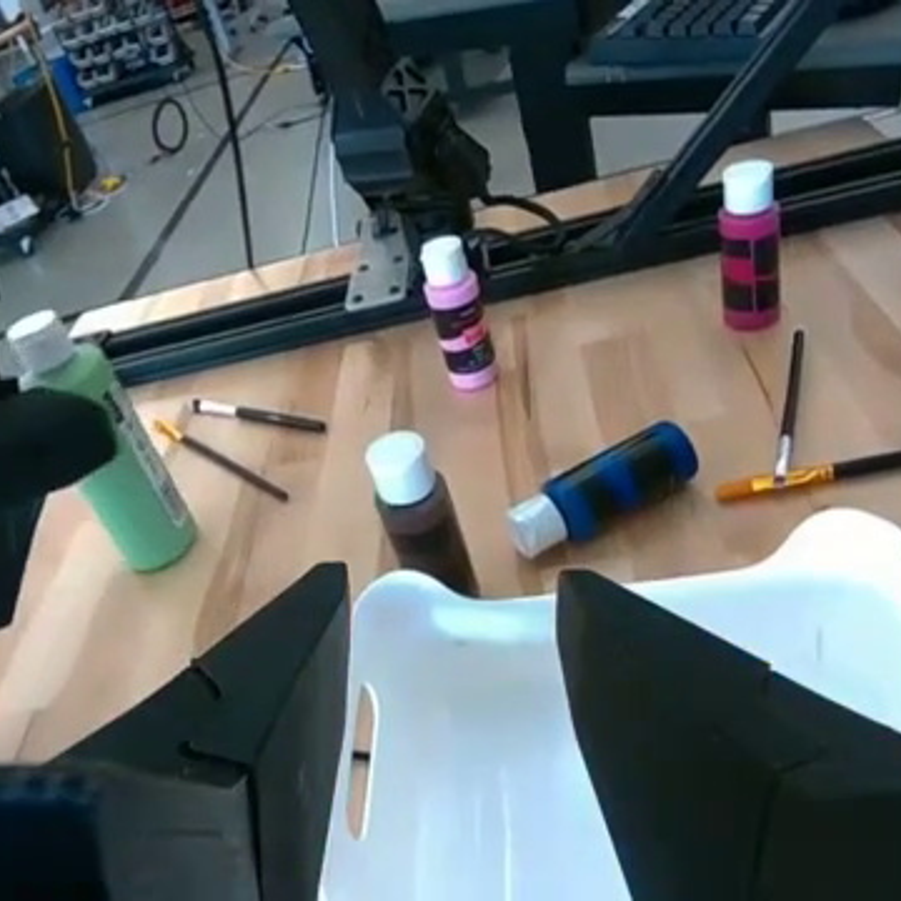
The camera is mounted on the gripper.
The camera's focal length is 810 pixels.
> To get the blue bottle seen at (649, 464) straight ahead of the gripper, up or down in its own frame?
For pointing at the blue bottle seen at (649, 464), the required vertical shift in the gripper frame is down.
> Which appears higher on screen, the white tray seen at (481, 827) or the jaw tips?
In the 2D image, the jaw tips appear higher than the white tray seen at (481, 827).
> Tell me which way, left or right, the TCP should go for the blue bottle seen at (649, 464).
To line up with the blue bottle seen at (649, 464), the gripper must shift right.
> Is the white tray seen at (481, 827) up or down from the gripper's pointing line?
For pointing at the white tray seen at (481, 827), the required vertical shift in the gripper frame is down.
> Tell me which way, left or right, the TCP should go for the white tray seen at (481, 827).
To line up with the white tray seen at (481, 827), the gripper must shift right.
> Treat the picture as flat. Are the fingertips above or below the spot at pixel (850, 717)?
In the picture, the fingertips are above the spot at pixel (850, 717).
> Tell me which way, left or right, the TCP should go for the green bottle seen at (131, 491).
To line up with the green bottle seen at (131, 491), the gripper must shift left.
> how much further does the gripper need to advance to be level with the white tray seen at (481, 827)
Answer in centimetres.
Moving straight along its axis, the tool tip reaches the level of the white tray seen at (481, 827) after 14.8 centimetres.
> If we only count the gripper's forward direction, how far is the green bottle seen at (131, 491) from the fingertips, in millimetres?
In the pointing direction, the distance still to close between the jaws and the green bottle seen at (131, 491) is 330 millimetres.
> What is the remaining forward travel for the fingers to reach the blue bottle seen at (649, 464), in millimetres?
In the gripper's forward direction, the gap from the tips to the blue bottle seen at (649, 464) measures 280 millimetres.
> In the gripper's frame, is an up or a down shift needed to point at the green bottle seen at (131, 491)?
To aim directly at the green bottle seen at (131, 491), the end effector must shift, in its own frame, down.
